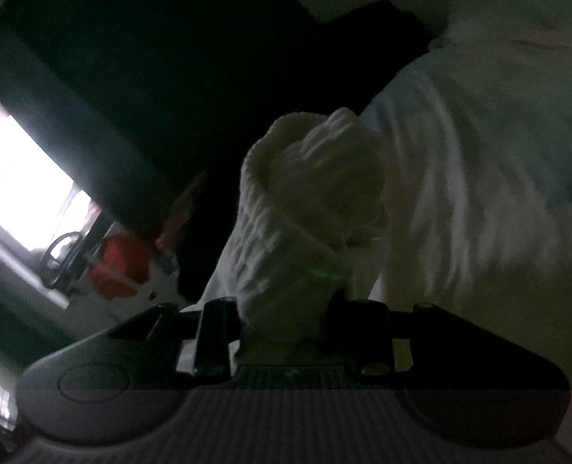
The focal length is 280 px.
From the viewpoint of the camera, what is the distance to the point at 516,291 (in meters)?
0.226

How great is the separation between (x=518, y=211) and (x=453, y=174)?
12.3 centimetres

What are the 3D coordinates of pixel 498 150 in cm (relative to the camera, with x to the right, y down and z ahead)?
(31.4, -12.0, 32.3)

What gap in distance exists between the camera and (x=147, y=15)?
106.0cm

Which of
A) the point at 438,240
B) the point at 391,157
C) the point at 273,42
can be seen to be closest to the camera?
the point at 438,240

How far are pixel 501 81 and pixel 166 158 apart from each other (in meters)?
1.438

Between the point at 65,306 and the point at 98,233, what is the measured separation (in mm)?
775

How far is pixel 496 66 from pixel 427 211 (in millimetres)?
374

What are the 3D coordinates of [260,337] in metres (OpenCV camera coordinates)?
(-0.009, 0.037, 0.094)

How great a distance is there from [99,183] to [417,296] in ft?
4.998

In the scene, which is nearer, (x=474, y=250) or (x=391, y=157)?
(x=474, y=250)

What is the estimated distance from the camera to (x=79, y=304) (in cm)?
149.5

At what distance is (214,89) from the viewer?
1.344 m

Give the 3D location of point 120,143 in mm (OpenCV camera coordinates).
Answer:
(-865, -450, 1249)

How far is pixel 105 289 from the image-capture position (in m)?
1.141

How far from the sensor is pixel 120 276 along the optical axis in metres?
1.196

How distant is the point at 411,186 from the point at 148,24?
1554 millimetres

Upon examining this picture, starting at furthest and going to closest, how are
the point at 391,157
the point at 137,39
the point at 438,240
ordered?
the point at 137,39, the point at 391,157, the point at 438,240

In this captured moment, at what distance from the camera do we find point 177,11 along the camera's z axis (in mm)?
1117

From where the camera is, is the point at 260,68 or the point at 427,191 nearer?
the point at 427,191

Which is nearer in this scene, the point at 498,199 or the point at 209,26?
the point at 498,199

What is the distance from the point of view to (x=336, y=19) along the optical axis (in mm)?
1258

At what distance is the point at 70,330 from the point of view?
1497 mm
